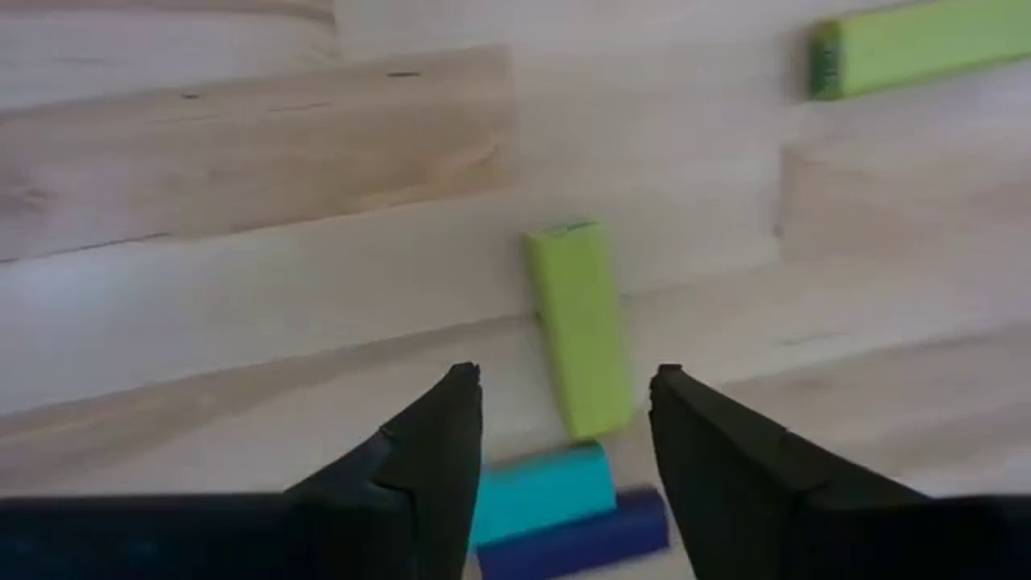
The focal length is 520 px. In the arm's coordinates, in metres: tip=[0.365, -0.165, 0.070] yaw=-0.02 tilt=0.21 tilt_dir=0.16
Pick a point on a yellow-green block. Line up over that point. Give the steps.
Yellow-green block: pixel (567, 248)
Going straight down, the gripper lands at: (503, 284)
Gap right in the picture ≈ 0.019 m
Gap up in the picture ≈ 0.014 m
Picture right, in the arm's axes = (cos(yaw), sin(yaw)) = (cos(-0.02), sin(-0.02)) = (1.000, -0.020)
Picture up, in the arm's axes = (-sin(yaw), cos(yaw)) = (0.020, 1.000)
Move = gap right × picture right + gap up × picture up = 0.019 × (1.000, -0.020) + 0.014 × (0.020, 1.000) = (0.019, 0.014) m
New position = tip + move = (0.365, -0.165) + (0.019, 0.014) = (0.384, -0.151) m
Distance to move = √(0.019² + 0.014²) = 0.024 m
Lined up to begin with (within 0.02 m)? 0.024 ≥ 0.02, so no
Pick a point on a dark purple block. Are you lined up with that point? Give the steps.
Dark purple block: pixel (592, 542)
Going straight down, the gripper lands at: (503, 284)
Gap right in the picture ≈ 0.030 m
Gap up in the picture ≈ -0.103 m
Picture right, in the arm's axes = (cos(yaw), sin(yaw)) = (cos(-0.02), sin(-0.02)) = (1.000, -0.020)
Picture up, in the arm's axes = (-sin(yaw), cos(yaw)) = (0.020, 1.000)
Move = gap right × picture right + gap up × picture up = 0.030 × (1.000, -0.020) + (-0.103) × (0.020, 1.000) = (0.028, -0.104) m
New position = tip + move = (0.365, -0.165) + (0.028, -0.104) = (0.393, -0.269) m
Distance to move = √(0.028² + (-0.104)²) = 0.108 m
Lined up (within 0.02 m)? 0.108 ≥ 0.02, so no
